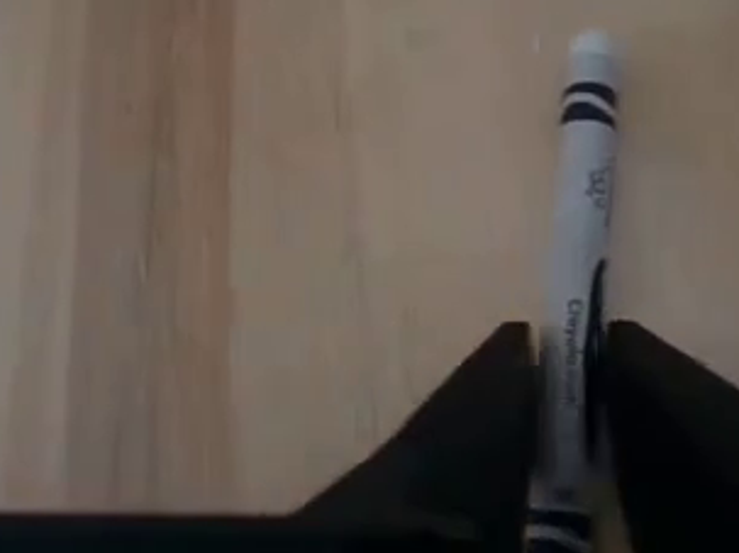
What distance is the bench near <86, 147> from the camera at? Give it in inches. A rough figure will do. Leave out the unit. Answer: 5
distance from camera to pixel <559, 274>? Give it in inches. A rough figure will do. Leave out the unit. Answer: 4
What is the distance between pixel <559, 274> and the bench near <86, 147>, measured point to point? Give it in inches. A rough figure will do. Leave out the unit. Answer: 3
